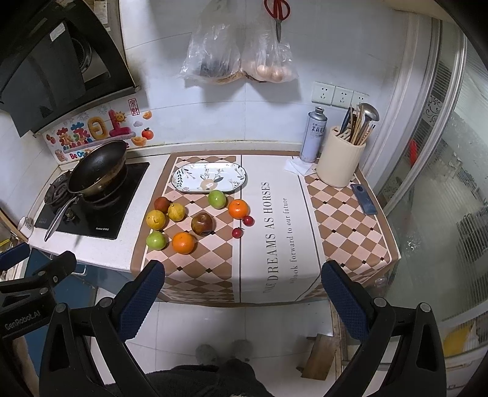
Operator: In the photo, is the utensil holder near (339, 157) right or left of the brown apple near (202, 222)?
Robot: Right
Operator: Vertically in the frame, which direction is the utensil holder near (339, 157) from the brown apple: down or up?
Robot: Up
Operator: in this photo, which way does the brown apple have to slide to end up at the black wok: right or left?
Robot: Left
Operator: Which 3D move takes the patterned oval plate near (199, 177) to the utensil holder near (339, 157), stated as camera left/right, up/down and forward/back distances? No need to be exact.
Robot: 51cm to the right / 6cm up / 12cm back
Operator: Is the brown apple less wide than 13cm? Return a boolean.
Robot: True
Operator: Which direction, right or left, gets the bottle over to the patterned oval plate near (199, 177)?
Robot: Left
